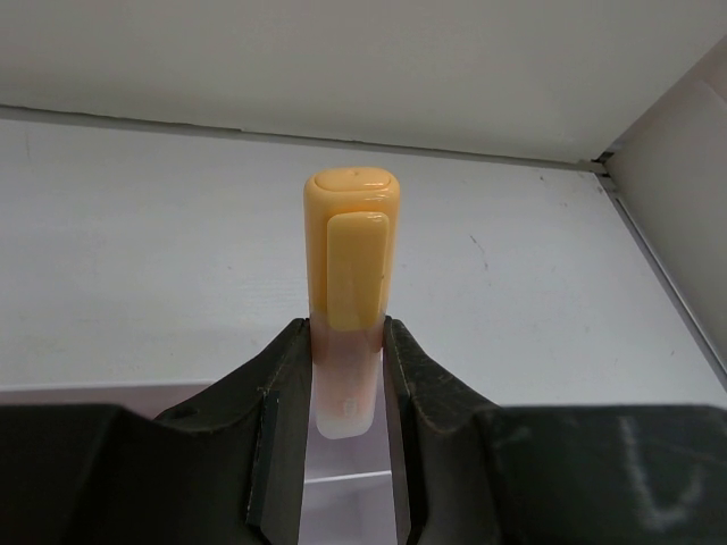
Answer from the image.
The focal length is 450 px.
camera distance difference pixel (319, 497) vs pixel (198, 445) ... 23.5 centimetres
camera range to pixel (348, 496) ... 28.7 centimetres
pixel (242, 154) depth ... 41.3 centimetres
